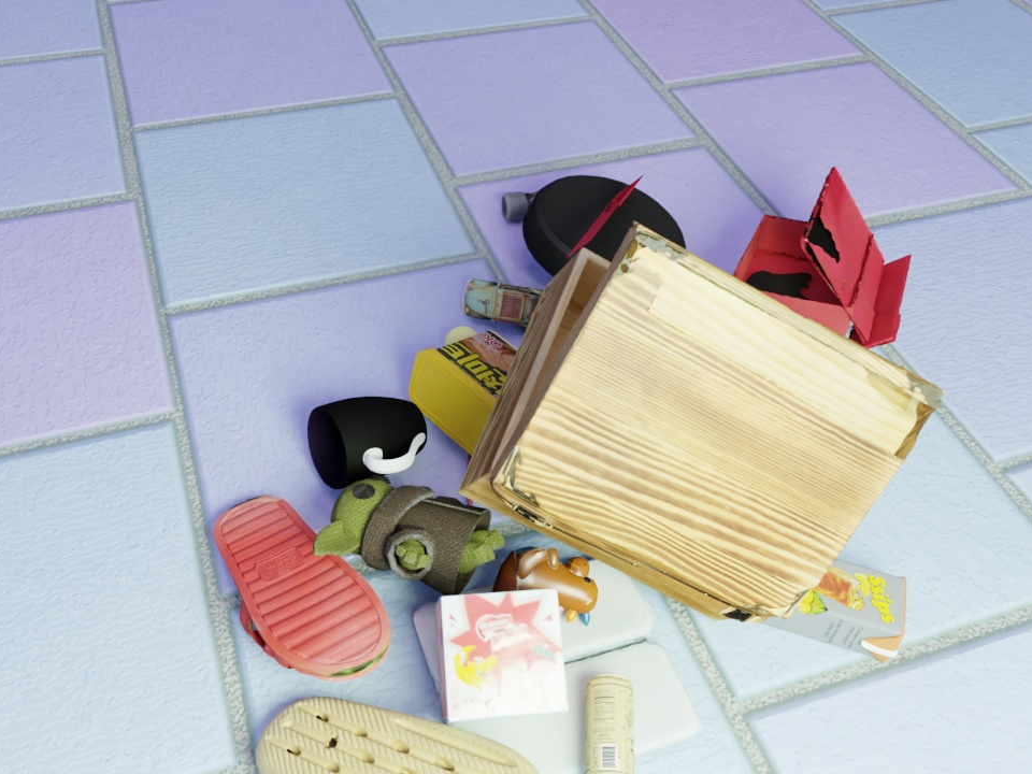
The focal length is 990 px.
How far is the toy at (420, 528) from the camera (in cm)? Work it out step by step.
Endpoints: (333, 507), (494, 557)
Real size ≈ 14.9 cm
Apparent size = √((494 - 333)² + (557 - 507)²) = 169 px
Depth = focal length · real size / apparent size = 990 · 14.9 / 169 = 87.3 cm
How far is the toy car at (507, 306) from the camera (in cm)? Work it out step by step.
Endpoints: (463, 295), (534, 308)
Real size ≈ 8.4 cm
Apparent size = √((534 - 463)² + (308 - 295)²) = 72 px
Depth = focal length · real size / apparent size = 990 · 8.4 / 72 = 115.5 cm
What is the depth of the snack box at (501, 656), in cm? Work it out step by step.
Endpoints: (439, 656), (563, 656)
Real size ≈ 9.8 cm
Apparent size = 563 - 439 = 124 px
Depth = focal length · real size / apparent size = 990 · 9.8 / 124 = 78.2 cm
